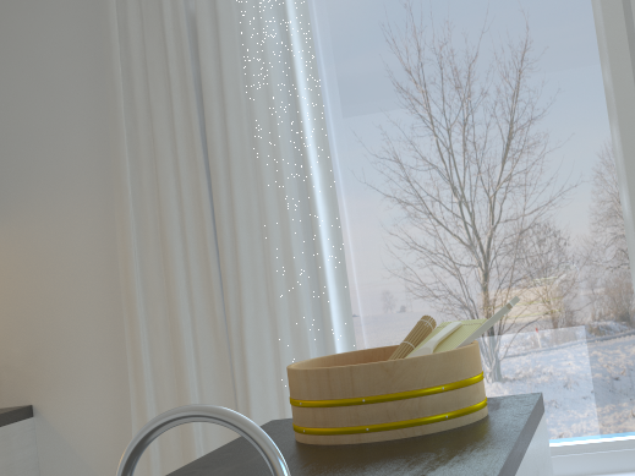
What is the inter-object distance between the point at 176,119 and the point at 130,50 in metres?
0.29

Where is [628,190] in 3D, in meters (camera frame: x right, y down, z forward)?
(0.96, -0.15, 3.28)

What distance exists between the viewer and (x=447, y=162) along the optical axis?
3.45 meters

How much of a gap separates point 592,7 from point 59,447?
2264 millimetres

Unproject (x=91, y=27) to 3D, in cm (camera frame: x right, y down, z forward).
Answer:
(-76, -71, 369)

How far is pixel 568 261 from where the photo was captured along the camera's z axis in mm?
3345

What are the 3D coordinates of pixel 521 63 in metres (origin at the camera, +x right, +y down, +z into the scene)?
(0.65, -0.55, 3.38)

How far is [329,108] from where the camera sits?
11.7 ft

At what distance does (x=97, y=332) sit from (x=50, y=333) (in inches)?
6.7

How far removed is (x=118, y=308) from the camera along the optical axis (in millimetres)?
3663

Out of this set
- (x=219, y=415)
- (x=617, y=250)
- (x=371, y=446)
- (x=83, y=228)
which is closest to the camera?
(x=219, y=415)

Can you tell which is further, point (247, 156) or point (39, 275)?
point (39, 275)

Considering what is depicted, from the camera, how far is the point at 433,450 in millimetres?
1748

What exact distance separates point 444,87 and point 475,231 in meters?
0.47

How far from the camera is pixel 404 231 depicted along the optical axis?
3.49 metres

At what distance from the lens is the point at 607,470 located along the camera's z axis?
3281mm

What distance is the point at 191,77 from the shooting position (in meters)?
3.51

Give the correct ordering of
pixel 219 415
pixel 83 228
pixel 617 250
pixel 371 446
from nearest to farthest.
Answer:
pixel 219 415
pixel 371 446
pixel 617 250
pixel 83 228

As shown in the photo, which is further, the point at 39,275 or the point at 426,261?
the point at 39,275

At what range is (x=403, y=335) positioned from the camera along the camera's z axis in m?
3.49

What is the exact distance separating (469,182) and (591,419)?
83cm

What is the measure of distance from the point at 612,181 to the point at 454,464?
191cm

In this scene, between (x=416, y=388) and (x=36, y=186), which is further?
(x=36, y=186)
